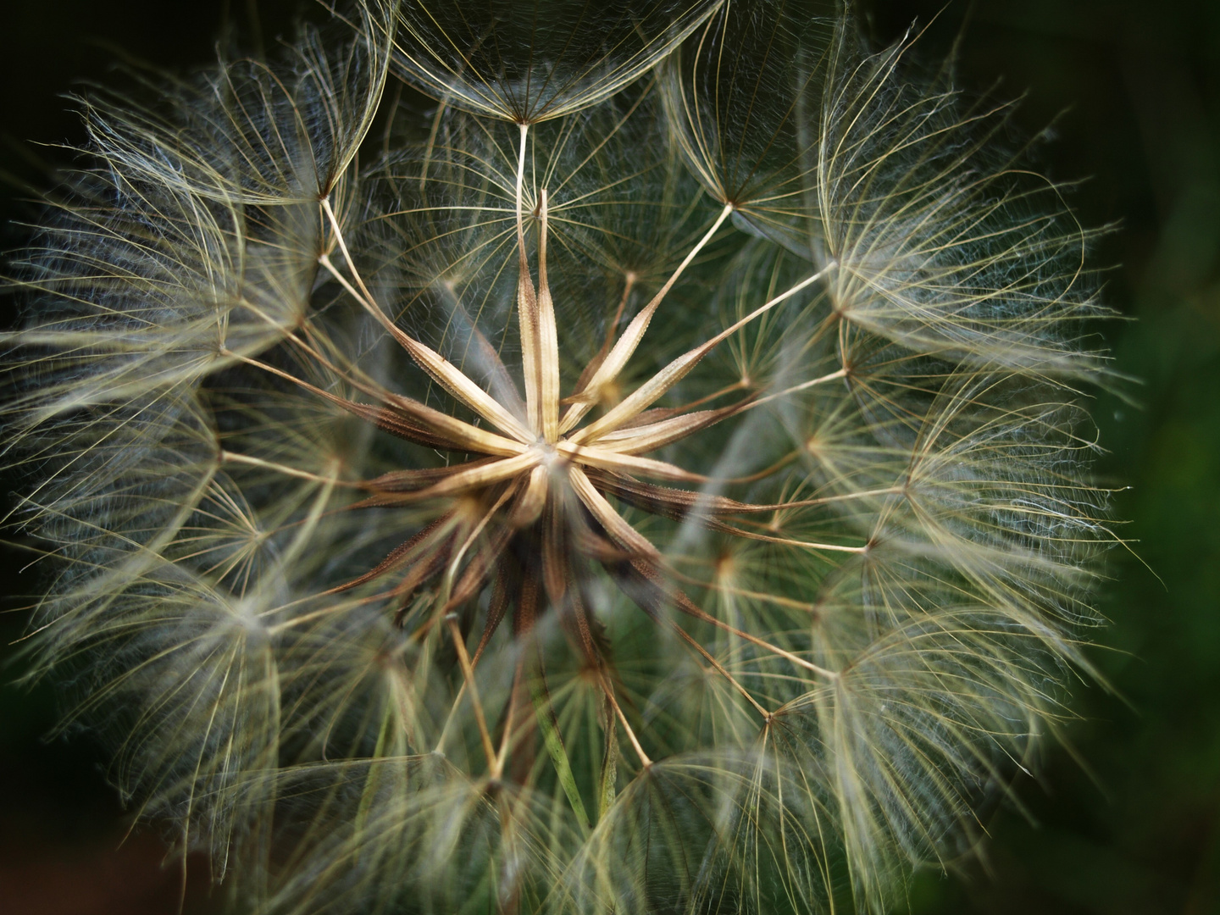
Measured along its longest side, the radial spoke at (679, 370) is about 2 centimeters.
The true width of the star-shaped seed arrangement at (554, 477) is 5 centimeters.
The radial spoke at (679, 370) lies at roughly 8 centimeters from the camera.
